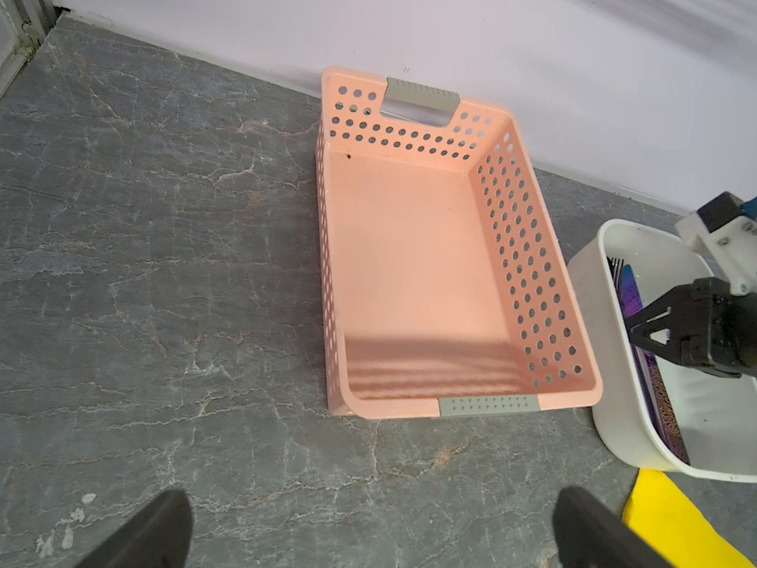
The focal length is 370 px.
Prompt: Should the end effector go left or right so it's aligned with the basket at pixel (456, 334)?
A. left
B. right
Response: B

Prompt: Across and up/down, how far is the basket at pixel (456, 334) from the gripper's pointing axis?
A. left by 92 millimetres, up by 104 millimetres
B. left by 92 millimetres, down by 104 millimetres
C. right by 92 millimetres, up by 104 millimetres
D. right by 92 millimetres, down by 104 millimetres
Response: D

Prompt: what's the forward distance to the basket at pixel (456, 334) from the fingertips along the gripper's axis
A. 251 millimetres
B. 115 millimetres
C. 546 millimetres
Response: A

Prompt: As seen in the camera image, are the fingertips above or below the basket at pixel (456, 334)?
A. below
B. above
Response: A

